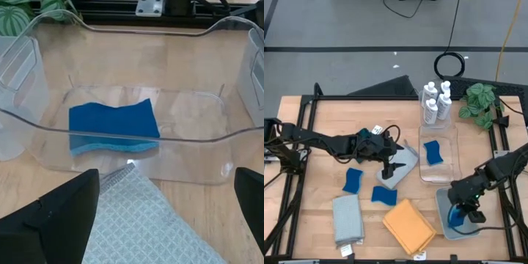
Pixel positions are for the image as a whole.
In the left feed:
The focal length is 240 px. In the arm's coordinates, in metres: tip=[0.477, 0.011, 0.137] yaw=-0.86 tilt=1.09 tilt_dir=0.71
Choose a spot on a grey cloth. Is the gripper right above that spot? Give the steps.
Grey cloth: at (141, 223)
Where the gripper would land: (156, 252)
Offset right in the picture ≈ -0.012 m
Offset up in the picture ≈ 0.024 m
Picture right, in the arm's axes = (cos(yaw), sin(yaw)) = (cos(-0.86), sin(-0.86)) = (0.652, -0.758)
Picture up, in the arm's axes = (-sin(yaw), cos(yaw)) = (0.758, 0.652)
Move = offset right × picture right + offset up × picture up = -0.012 × (0.652, -0.758) + 0.024 × (0.758, 0.652) = (0.010, 0.025) m
Goal = tip + move = (0.477, 0.011) + (0.010, 0.025) = (0.487, 0.036) m
Length of the move = √(0.010² + 0.025²) = 0.027 m
Lined up (within 0.02 m)? 0.027 ≥ 0.02, so no
